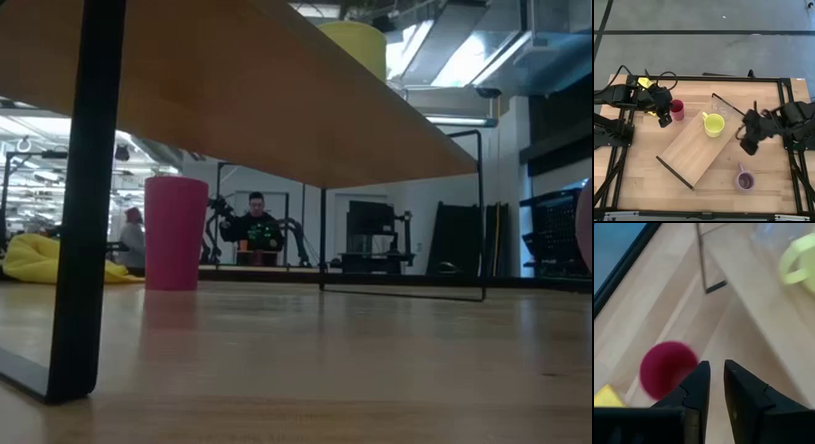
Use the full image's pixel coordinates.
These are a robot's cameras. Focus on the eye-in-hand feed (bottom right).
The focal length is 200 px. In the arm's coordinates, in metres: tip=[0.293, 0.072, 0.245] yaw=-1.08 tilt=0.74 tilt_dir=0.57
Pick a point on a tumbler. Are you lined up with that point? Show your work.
Tumbler: pixel (665, 368)
Going straight down, the gripper lands at: (716, 402)
Error right in the picture ~ -0.077 m
Error up in the picture ~ 0.046 m
Picture right, in the arm's axes = (cos(yaw), sin(yaw)) = (cos(-1.08), sin(-1.08)) = (0.471, -0.882)
Picture up, in the arm's axes = (-sin(yaw), cos(yaw)) = (0.882, 0.471)
Move = error right * picture right + error up * picture up = -0.077 * (0.471, -0.882) + 0.046 * (0.882, 0.471) = (0.004, 0.090) m
New position = tip + move = (0.293, 0.072) + (0.004, 0.090) = (0.297, 0.162) m
Distance to move = sqrt(0.004**2 + 0.090**2) = 0.090 m
Lined up (within 0.02 m)? 0.090 >= 0.02, so no
